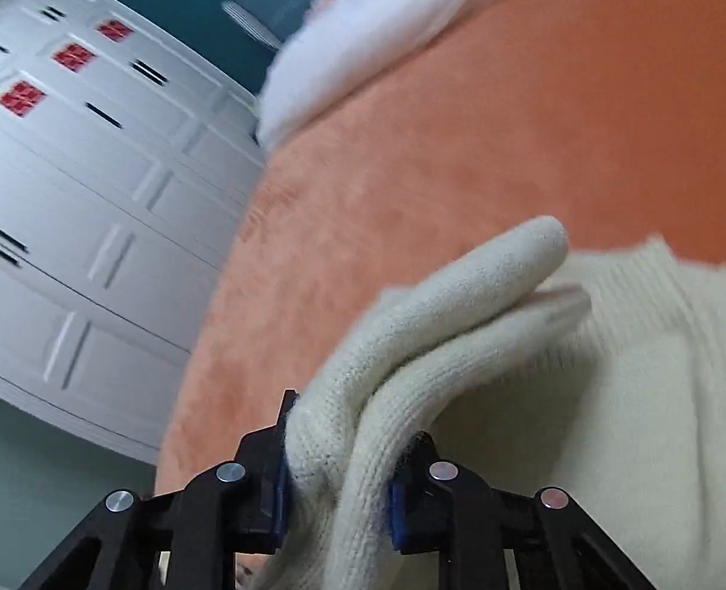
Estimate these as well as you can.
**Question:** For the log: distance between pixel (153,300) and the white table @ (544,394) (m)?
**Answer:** not in view

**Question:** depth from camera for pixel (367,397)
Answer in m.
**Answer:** 0.096

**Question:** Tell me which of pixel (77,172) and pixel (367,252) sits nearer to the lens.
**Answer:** pixel (367,252)

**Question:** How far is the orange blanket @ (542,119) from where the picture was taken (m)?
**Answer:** 0.373

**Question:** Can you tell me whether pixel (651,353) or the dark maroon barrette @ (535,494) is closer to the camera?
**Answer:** no dark maroon barrette visible

